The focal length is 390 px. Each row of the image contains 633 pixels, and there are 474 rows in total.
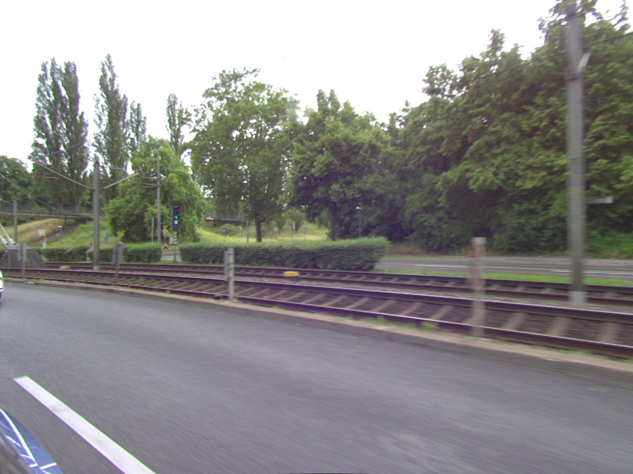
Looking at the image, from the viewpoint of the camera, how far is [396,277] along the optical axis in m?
13.2

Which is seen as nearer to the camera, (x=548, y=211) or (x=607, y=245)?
(x=607, y=245)

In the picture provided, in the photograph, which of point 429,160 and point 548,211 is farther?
point 429,160

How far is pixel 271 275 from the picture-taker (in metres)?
16.5

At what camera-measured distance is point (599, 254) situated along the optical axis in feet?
62.7

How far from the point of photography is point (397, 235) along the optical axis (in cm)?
3720

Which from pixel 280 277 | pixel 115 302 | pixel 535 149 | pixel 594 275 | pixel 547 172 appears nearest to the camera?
pixel 115 302

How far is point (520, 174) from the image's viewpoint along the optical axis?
21.0 meters

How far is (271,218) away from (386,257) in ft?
71.2

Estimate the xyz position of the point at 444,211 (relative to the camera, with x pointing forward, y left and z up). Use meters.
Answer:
(26.19, -8.57, 1.66)

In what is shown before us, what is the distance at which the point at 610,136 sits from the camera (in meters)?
19.5

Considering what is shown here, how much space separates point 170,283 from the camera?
1405 cm

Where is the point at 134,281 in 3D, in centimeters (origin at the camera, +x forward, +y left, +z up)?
(1528, 693, -167)

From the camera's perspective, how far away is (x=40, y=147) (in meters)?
70.3

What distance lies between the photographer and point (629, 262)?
16.8 m

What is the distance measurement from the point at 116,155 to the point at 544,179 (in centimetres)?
6502

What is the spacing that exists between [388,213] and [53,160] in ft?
200

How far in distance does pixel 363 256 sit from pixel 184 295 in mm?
6889

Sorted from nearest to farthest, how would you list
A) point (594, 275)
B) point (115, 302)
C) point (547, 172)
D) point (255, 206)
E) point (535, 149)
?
1. point (115, 302)
2. point (594, 275)
3. point (547, 172)
4. point (535, 149)
5. point (255, 206)

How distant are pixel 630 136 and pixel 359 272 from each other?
15589 millimetres

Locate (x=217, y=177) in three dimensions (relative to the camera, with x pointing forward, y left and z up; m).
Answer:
(34.51, 8.59, 5.02)

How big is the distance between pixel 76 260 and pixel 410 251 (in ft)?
82.1
